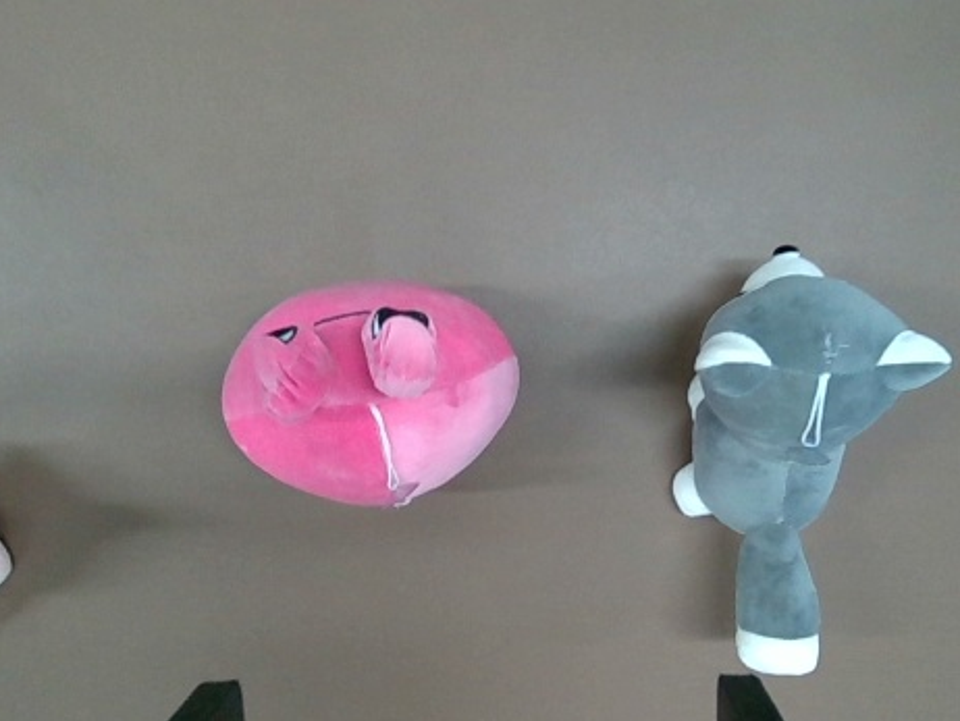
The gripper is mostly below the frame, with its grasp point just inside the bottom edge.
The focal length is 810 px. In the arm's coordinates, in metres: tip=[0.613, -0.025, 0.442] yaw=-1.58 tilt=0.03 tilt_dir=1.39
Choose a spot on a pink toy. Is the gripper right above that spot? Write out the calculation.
Pink toy: at (370, 391)
Where the gripper would land: (534, 414)
Error right in the picture ≈ -0.089 m
Error up in the picture ≈ 0.033 m
Picture right, in the arm's axes = (cos(yaw), sin(yaw)) = (cos(-1.58), sin(-1.58)) = (-0.009, -1.000)
Picture up, in the arm's axes = (-sin(yaw), cos(yaw)) = (1.000, -0.009)
Move = error right · picture right + error up · picture up = -0.089 · (-0.009, -1.000) + 0.033 · (1.000, -0.009) = (0.034, 0.089) m
New position = tip + move = (0.613, -0.025) + (0.034, 0.089) = (0.647, 0.064) m
Length of the move = √(0.034² + 0.089²) = 0.095 m
Lined up (within 0.02 m)? 0.095 ≥ 0.02, so no
